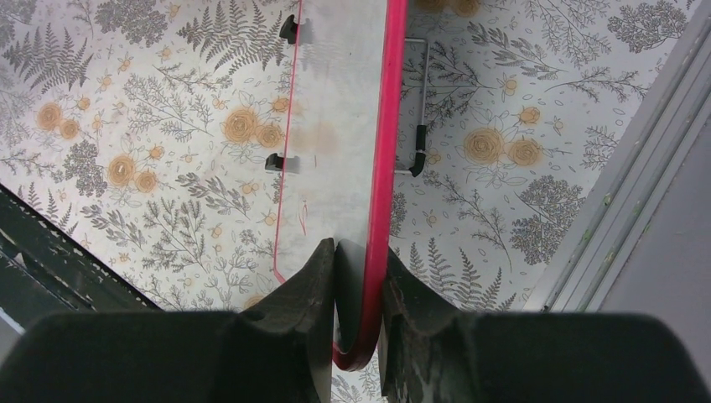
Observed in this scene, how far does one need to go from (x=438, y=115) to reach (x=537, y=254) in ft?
0.574

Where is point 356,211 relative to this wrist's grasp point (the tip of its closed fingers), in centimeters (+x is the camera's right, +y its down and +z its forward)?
(0.0, -1.5, -3.1)

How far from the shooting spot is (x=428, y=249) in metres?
0.377

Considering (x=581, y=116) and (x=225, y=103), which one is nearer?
(x=581, y=116)

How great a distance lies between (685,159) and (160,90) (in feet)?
2.029

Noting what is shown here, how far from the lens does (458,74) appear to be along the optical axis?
0.392 meters

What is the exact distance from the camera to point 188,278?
42.5 centimetres

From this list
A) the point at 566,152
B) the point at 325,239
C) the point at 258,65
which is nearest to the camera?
the point at 325,239

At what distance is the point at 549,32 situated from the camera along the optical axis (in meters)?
0.378

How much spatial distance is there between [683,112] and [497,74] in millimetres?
195

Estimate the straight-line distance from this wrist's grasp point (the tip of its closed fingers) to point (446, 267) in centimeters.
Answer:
24.4

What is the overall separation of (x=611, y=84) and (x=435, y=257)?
0.813ft

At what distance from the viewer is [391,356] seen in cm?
7.5

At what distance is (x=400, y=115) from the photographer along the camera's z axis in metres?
0.398

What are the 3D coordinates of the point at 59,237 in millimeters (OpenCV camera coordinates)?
(-388, 41, 466)

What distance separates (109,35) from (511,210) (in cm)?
56.1

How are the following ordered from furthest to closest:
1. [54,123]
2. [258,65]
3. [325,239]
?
[54,123], [258,65], [325,239]

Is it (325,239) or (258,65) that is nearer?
(325,239)

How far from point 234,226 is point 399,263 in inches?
13.61

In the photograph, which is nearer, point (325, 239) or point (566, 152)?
point (325, 239)

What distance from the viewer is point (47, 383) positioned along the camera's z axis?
30mm

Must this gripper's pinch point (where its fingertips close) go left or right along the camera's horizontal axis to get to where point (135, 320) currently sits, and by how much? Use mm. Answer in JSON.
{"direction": "left", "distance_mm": 20}

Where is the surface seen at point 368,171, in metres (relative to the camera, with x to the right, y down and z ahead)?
(0.003, -0.011, 0.112)

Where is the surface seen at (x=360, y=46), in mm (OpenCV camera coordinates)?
(0, -58, 133)

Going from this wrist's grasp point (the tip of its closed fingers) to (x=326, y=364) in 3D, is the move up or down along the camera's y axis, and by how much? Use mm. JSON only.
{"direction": "down", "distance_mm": 23}

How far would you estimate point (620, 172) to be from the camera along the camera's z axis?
14.21 inches

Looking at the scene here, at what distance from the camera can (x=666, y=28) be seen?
0.358m
